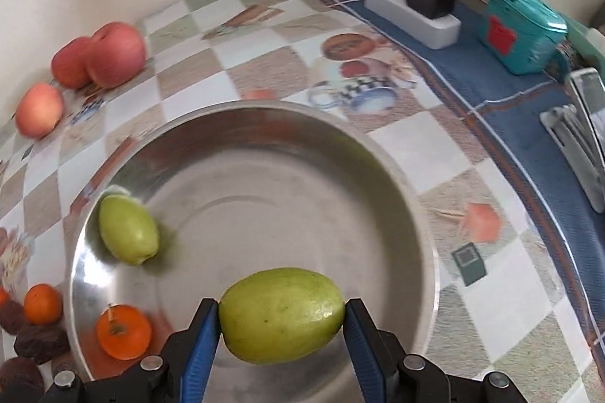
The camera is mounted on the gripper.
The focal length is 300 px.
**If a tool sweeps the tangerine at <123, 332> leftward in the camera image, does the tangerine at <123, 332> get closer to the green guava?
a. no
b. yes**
a.

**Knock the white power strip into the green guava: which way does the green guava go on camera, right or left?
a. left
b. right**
a.

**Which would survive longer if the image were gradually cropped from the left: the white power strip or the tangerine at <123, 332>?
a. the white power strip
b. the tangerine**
a.

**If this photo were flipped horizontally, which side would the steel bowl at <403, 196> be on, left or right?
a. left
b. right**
a.

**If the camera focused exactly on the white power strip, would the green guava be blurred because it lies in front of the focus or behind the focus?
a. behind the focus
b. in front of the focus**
b.

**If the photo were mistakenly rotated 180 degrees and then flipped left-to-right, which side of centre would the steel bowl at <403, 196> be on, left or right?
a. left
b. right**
b.

